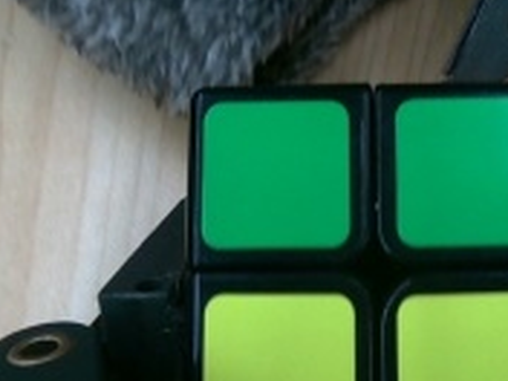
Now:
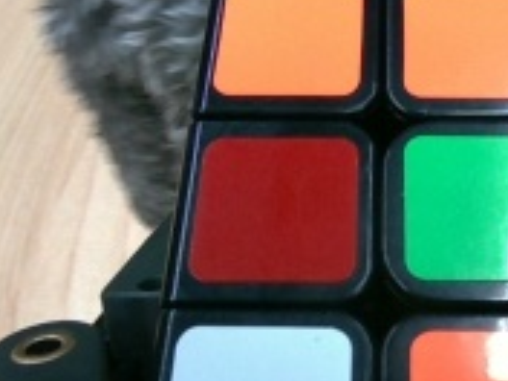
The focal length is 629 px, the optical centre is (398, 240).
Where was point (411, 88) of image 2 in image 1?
moved
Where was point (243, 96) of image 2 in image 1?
moved
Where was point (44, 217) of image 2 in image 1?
out of view
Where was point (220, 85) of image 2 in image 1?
moved
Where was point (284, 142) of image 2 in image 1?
moved
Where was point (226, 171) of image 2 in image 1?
moved
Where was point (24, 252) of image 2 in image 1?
out of view
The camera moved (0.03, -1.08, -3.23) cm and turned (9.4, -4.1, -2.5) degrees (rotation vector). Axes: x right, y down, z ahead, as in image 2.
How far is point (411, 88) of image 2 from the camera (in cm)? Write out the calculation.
Match in image 1: it moved, so can't triangulate
Depth by eye: about 7.7 cm
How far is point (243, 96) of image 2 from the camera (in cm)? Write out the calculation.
Match in image 1: it moved, so can't triangulate
Depth by eye: about 7.8 cm
